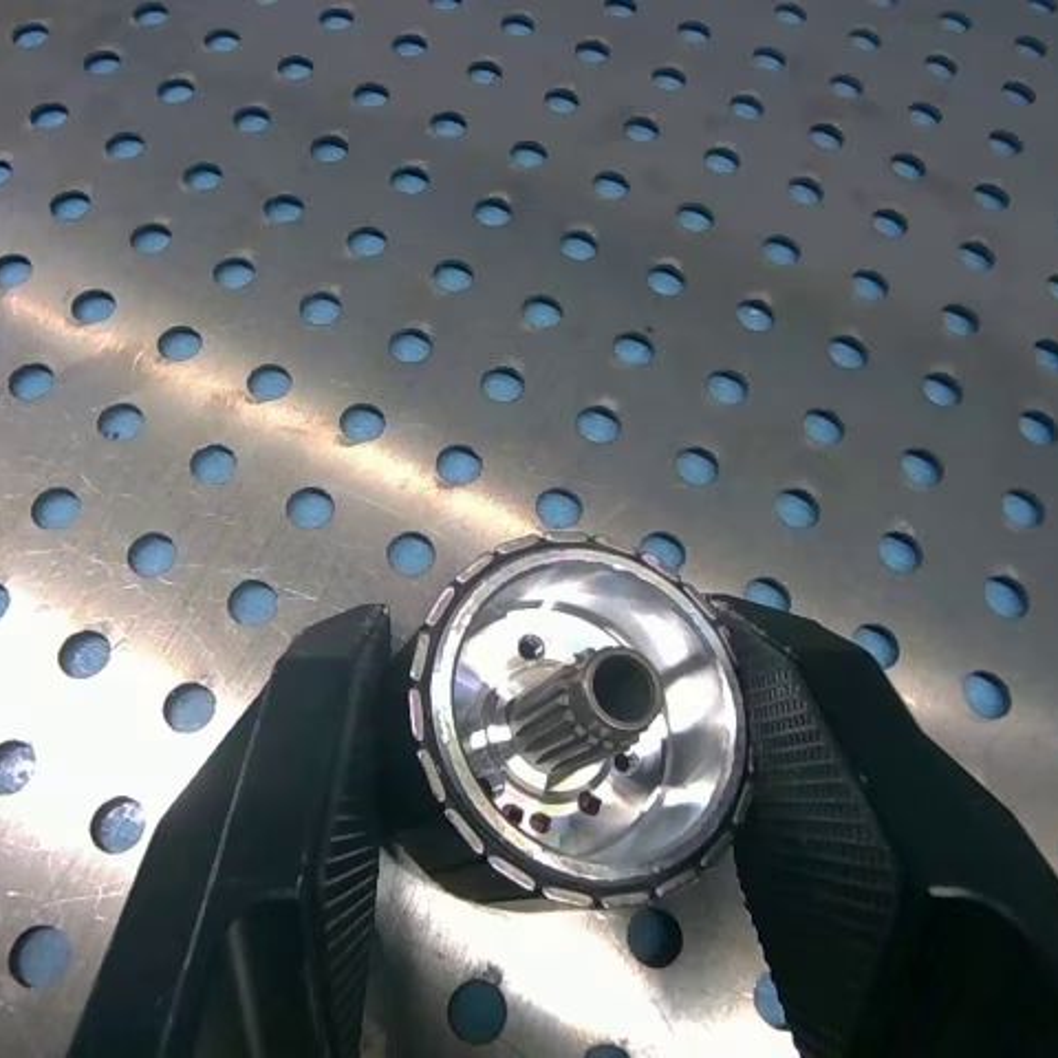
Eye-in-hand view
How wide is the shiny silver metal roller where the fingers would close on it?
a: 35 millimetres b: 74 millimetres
a

